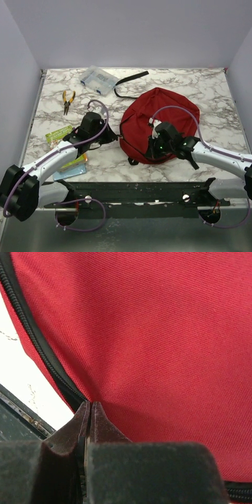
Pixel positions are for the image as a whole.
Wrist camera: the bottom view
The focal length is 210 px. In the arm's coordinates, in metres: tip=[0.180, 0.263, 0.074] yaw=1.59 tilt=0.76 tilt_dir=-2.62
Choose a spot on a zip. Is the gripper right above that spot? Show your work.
Zip: at (32, 341)
Spot straight below the gripper: (101, 401)
Offset right in the image: about -0.050 m
Offset up in the image: about 0.046 m
Image right, in the arm's axes = (cos(yaw), sin(yaw)) = (cos(1.59), sin(1.59)) = (-0.019, 1.000)
Image up, in the arm's axes = (-sin(yaw), cos(yaw)) = (-1.000, -0.019)
Move = offset right * image right + offset up * image up = -0.050 * (-0.019, 1.000) + 0.046 * (-1.000, -0.019) = (-0.045, -0.051) m
Target = tip + move = (0.180, 0.263) + (-0.045, -0.051) = (0.135, 0.212) m
Distance to move = sqrt((-0.045)^2 + (-0.051)^2) = 0.068 m
Lined up (within 0.02 m)? 0.068 >= 0.02, so no
